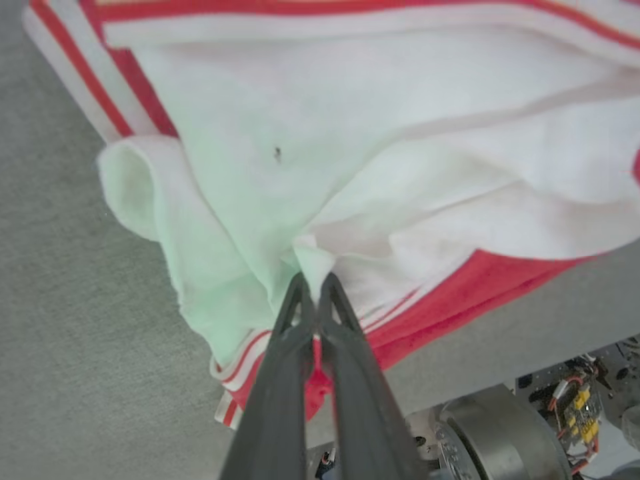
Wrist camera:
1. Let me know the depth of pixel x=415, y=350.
About 0.178 metres
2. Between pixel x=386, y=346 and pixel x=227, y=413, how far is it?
About 0.083 metres
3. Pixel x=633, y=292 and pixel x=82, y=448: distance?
About 0.319 metres
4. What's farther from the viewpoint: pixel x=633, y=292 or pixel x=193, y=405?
Pixel x=633, y=292
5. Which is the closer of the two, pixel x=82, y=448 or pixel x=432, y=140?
Pixel x=432, y=140
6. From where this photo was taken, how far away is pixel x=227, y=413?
About 0.157 metres
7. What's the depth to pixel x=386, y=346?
About 0.162 metres
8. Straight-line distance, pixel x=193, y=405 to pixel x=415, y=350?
About 0.117 metres
